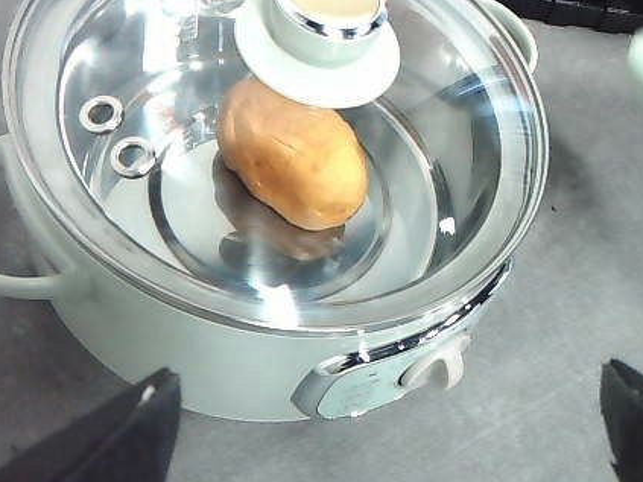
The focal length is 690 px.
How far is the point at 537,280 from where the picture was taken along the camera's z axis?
461 mm

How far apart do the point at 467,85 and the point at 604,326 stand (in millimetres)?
197

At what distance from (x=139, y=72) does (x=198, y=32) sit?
0.042 m

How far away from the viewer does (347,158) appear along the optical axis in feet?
1.175

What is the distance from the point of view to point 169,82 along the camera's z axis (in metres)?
0.393

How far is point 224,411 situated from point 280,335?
3.86 inches

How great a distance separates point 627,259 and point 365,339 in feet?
0.963

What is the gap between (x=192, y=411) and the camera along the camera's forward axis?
0.380 metres

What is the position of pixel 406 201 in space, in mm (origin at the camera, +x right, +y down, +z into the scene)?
(53, -24, 424)

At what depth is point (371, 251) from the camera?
16.05 inches

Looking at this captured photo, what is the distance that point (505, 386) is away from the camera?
419mm

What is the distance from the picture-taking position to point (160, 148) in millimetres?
392

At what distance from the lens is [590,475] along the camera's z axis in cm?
40.1

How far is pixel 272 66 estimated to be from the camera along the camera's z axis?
0.281 m

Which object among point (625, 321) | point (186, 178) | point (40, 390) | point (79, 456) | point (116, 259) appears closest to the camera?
point (79, 456)

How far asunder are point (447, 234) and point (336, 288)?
0.233ft

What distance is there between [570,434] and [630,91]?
1.037 feet

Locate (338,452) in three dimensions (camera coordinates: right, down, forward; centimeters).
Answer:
(1.0, 11.5, 38.3)

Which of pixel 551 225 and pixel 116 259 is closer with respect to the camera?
pixel 116 259

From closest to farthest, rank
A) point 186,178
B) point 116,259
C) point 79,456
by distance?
point 79,456 → point 116,259 → point 186,178

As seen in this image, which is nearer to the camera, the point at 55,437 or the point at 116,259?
the point at 55,437

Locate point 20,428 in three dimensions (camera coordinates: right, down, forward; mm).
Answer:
(-146, 91, 362)
